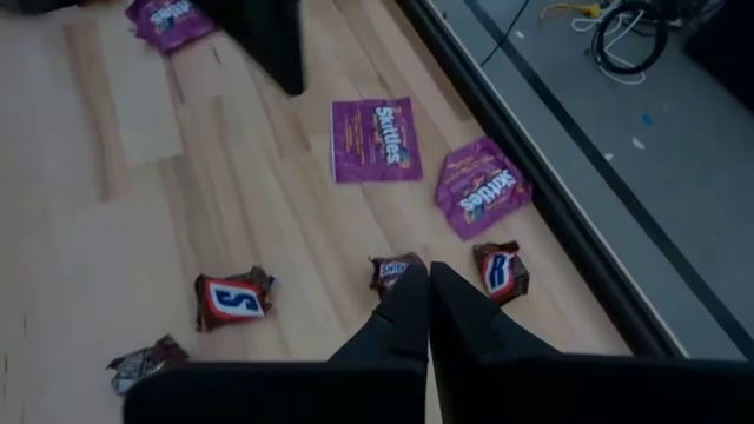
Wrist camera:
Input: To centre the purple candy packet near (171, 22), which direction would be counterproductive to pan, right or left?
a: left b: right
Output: b
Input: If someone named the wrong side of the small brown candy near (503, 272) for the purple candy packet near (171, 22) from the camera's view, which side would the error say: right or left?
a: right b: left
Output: a
